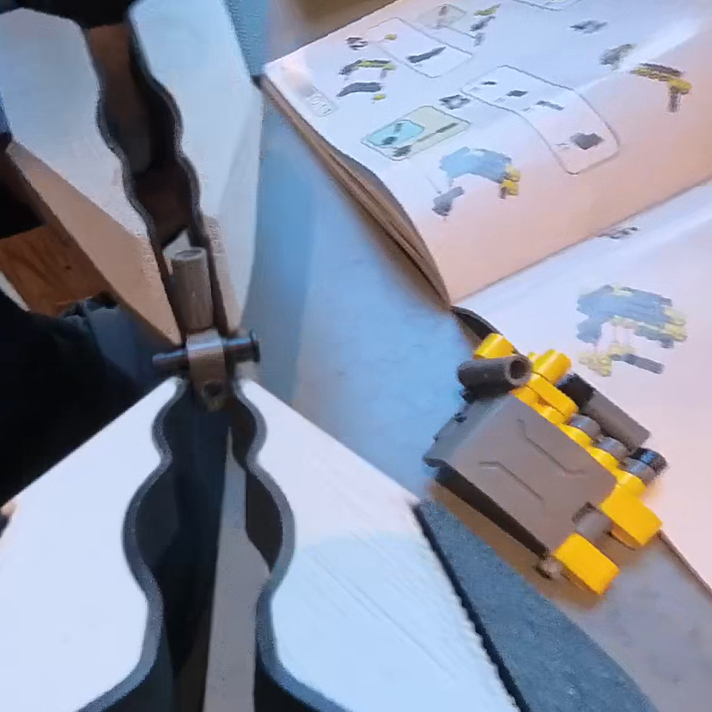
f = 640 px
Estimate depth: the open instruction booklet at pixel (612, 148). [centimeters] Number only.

24.0

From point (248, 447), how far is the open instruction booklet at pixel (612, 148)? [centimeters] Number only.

17.2

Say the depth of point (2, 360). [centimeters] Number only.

23.8

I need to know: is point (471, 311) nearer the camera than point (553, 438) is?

no

